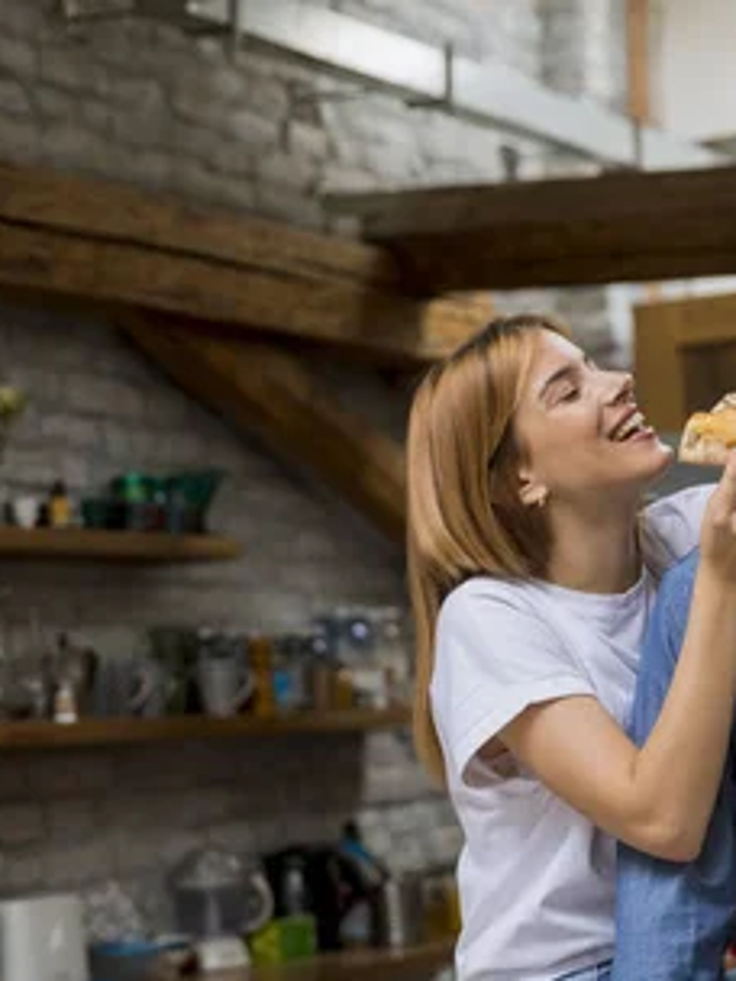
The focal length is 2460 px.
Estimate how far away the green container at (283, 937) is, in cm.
706.2
